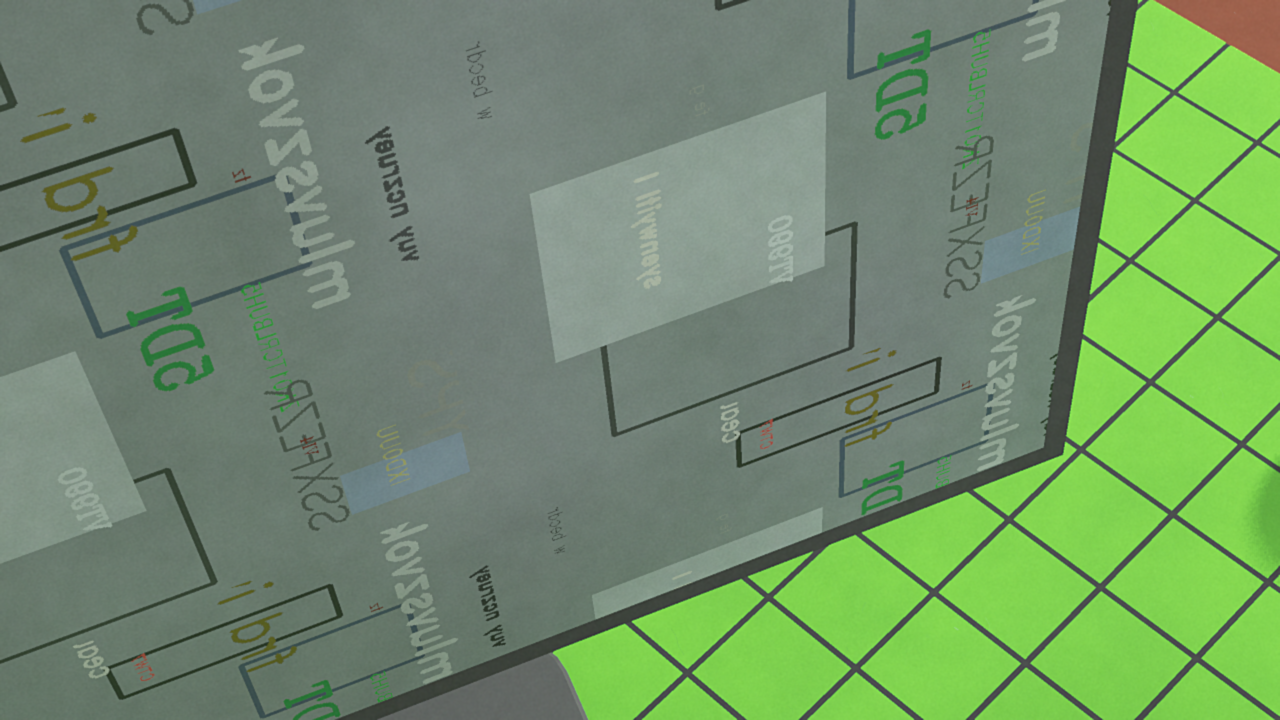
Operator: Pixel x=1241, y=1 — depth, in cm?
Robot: Looks like 232.5 cm.
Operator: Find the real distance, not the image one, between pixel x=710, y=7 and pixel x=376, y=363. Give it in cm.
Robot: Close to 13.2 cm.
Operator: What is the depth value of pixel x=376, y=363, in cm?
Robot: The camera is 58.5 cm from pixel x=376, y=363.
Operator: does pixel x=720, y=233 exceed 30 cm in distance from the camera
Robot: Yes.
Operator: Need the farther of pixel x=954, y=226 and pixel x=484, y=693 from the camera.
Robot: Pixel x=484, y=693 is the farther one.
